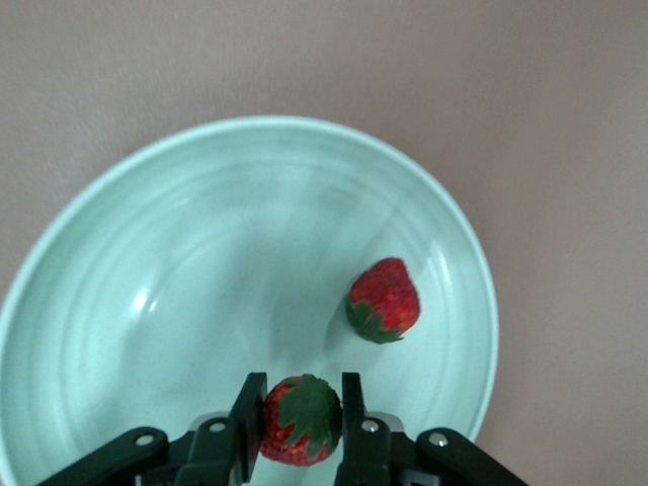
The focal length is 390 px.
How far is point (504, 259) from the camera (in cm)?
21.2
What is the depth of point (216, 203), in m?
0.16
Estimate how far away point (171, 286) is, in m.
0.16
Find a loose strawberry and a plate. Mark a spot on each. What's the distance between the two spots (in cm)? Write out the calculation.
Loose strawberry: at (385, 301), depth: about 16.2 cm
Plate: at (203, 263), depth: about 16.3 cm
Gap across the image: about 7.7 cm
Depth gap = 16.3 - 16.2 = 0.1 cm
Total distance = sqrt(gap across the image^2 + depth gap^2) = sqrt(7.7^2 + 0.1^2) = 7.7 cm
